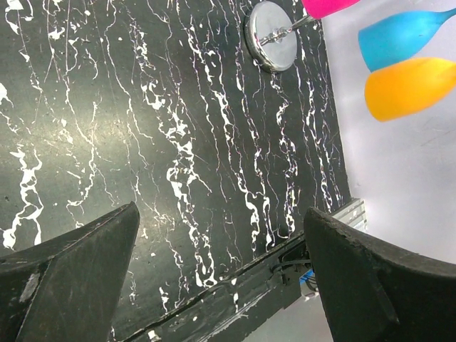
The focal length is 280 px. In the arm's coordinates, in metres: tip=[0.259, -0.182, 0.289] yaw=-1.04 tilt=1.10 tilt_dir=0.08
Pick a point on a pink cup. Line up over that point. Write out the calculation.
Pink cup: pixel (315, 12)
Spot straight below the gripper: (84, 196)
Offset right in the image ≈ 0.243 m
Offset up in the image ≈ 0.260 m
Image right, in the arm's axes = (cos(yaw), sin(yaw)) = (cos(-1.04), sin(-1.04)) = (0.506, -0.862)
Image up, in the arm's axes = (-sin(yaw), cos(yaw)) = (0.862, 0.506)
Move = offset right * image right + offset up * image up = 0.243 * (0.506, -0.862) + 0.260 * (0.862, 0.506) = (0.347, -0.078) m
New position = tip + move = (0.259, -0.182) + (0.347, -0.078) = (0.606, -0.260) m
Distance to move = sqrt(0.347^2 + (-0.078)^2) = 0.356 m
Lined up already (within 0.02 m)? 0.356 >= 0.02, so no
